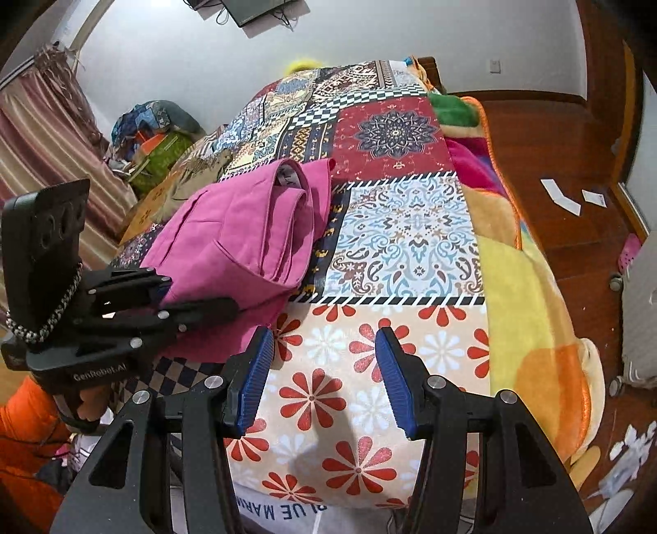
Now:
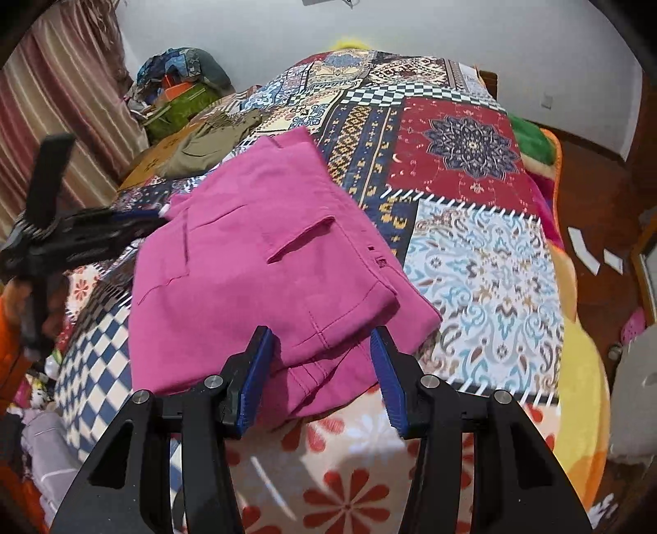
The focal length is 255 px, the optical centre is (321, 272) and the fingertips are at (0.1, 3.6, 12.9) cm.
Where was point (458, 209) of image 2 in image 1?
[382, 186]
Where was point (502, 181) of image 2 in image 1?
[421, 153]
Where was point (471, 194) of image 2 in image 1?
[393, 171]
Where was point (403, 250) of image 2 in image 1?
[339, 226]
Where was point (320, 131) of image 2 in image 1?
[275, 157]
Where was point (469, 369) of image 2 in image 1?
[392, 287]
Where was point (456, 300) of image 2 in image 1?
[377, 245]
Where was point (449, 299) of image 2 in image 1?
[370, 245]
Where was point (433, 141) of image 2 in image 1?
[361, 139]
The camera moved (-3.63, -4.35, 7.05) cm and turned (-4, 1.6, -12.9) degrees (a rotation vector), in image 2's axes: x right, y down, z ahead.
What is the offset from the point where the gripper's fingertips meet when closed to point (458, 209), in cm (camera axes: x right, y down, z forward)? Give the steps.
Match in image 1: (382, 186)
Lens distortion: too large to triangulate
Estimated depth ~ 19.3 cm
Right of the camera ~ 11.8 cm
Down from the camera ~ -5.4 cm
From the fingertips = (right, down, depth) - fingertips = (11.8, -5.4, 19.3) - (0.1, 3.6, 12.9) = (11.7, -9.0, 6.4) cm
If I closed now, would that point be between the fingertips? no
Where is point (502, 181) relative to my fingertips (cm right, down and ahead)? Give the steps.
Match in image 1: (421, 153)
Lens distortion: too large to triangulate
Estimated depth ~ 20.0 cm
Right of the camera ~ 18.6 cm
Down from the camera ~ -9.3 cm
From the fingertips = (right, down, depth) - fingertips = (18.6, -9.3, 20.0) - (0.1, 3.6, 12.9) = (18.5, -12.9, 7.1) cm
If I closed now, would that point be between the fingertips? no
